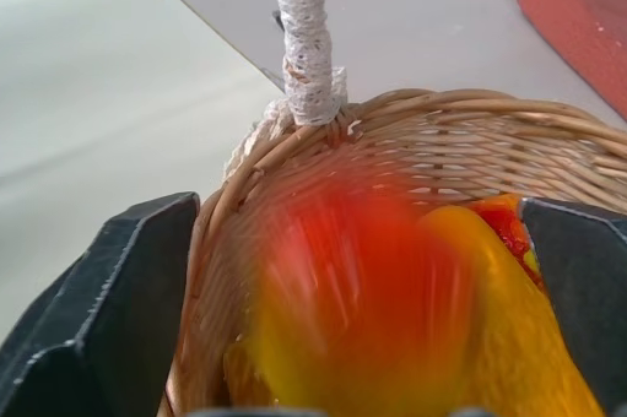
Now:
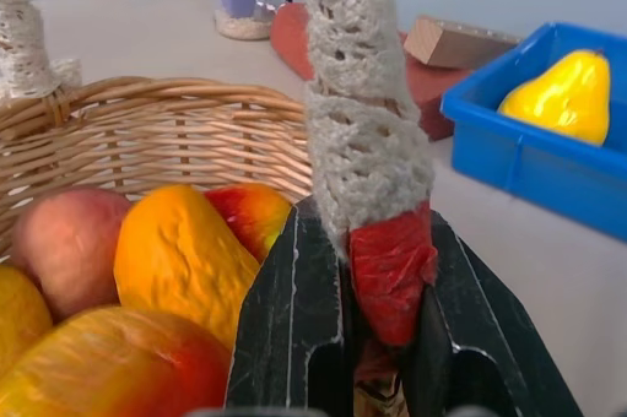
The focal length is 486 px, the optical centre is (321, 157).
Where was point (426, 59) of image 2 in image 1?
out of view
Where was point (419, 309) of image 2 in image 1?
on the gripper
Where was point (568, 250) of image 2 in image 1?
out of view
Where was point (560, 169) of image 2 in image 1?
out of view
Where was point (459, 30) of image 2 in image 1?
out of view
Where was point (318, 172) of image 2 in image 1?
moved
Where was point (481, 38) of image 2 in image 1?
out of view
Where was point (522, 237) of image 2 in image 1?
out of view
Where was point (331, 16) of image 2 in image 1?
moved
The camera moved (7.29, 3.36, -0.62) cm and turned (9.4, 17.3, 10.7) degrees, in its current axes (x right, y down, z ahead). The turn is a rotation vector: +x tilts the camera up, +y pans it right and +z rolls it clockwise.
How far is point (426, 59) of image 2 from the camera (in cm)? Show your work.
Match in image 1: out of view, so can't triangulate
Estimated depth ≈ 41.5 cm
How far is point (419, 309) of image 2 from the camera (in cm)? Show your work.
Match in image 1: it moves with the camera, so can't triangulate
Estimated depth ≈ 6.5 cm
